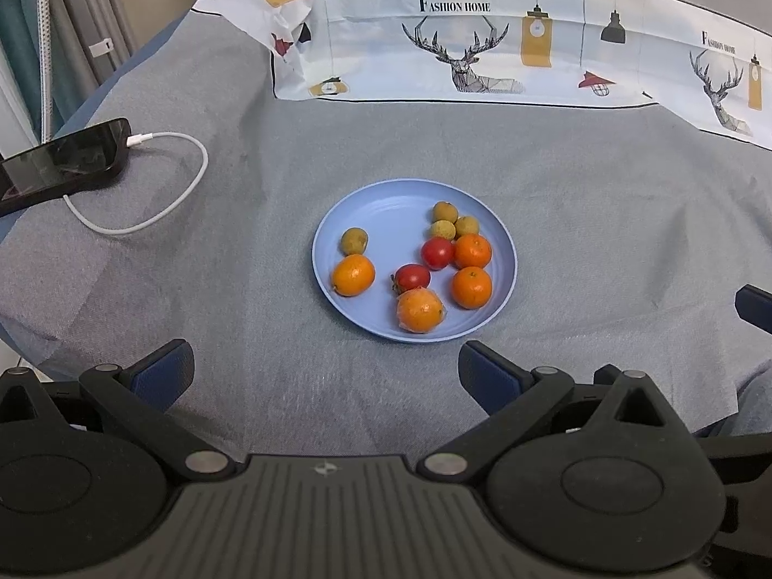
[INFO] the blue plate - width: 192 millimeters
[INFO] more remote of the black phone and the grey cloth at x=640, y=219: the grey cloth
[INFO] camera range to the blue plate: 425 millimeters
